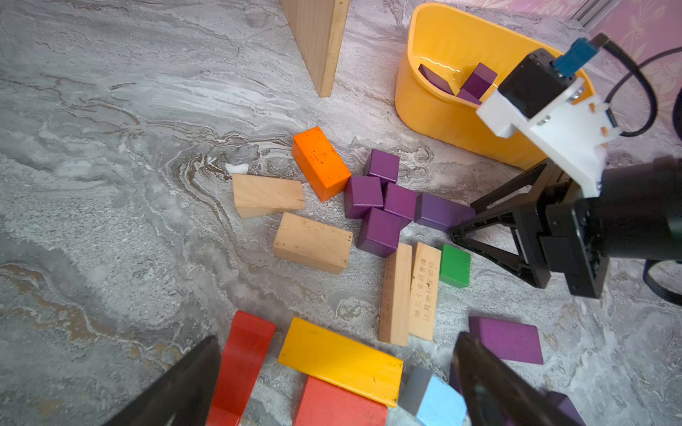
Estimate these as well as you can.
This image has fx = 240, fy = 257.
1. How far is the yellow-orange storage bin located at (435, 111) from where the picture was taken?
25.5 cm
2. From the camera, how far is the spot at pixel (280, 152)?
25.0 cm
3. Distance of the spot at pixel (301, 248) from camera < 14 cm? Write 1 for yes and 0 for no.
0
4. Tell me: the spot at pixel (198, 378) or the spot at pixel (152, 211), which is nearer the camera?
the spot at pixel (198, 378)
